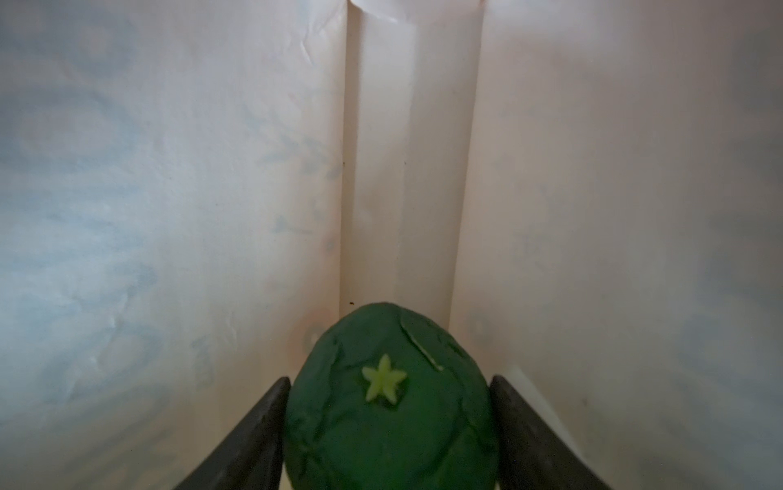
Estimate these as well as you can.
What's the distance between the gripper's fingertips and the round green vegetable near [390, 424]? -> Estimated at 0.027 meters.
